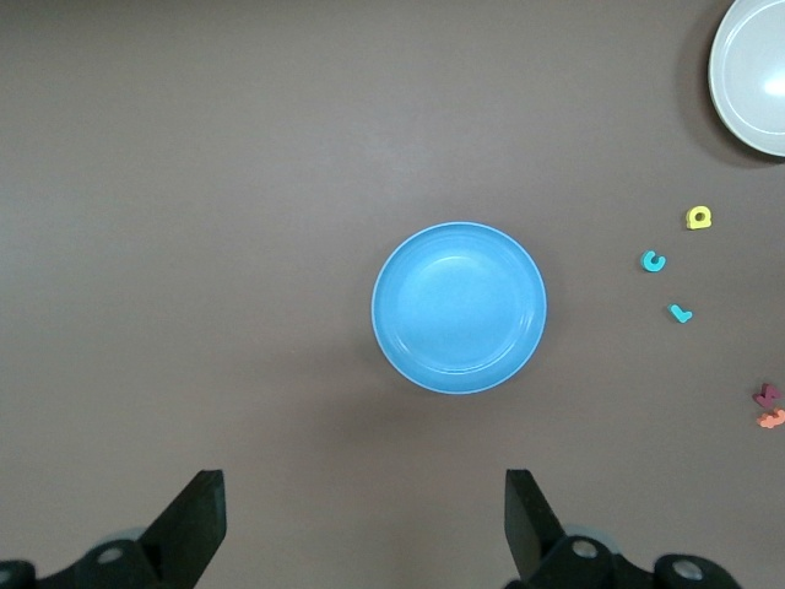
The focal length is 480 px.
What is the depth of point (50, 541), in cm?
60.4
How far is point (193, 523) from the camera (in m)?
0.126
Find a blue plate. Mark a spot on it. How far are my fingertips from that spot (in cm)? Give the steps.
Where the fingertips would meet: at (366, 479), depth ≈ 16.4 cm
Blue plate: at (459, 306), depth ≈ 55.6 cm
Ahead = object depth - fingertip depth = 55.6 - 16.4 = 39.2 cm
Right of the fingertips ≈ 8.4 cm
Down from the fingertips ≈ -5.5 cm
Distance = sqrt(ahead^2 + right^2 + down^2) = sqrt(39.2^2 + 8.4^2 + (-5.5)^2) = 40.5 cm
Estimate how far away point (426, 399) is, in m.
0.575
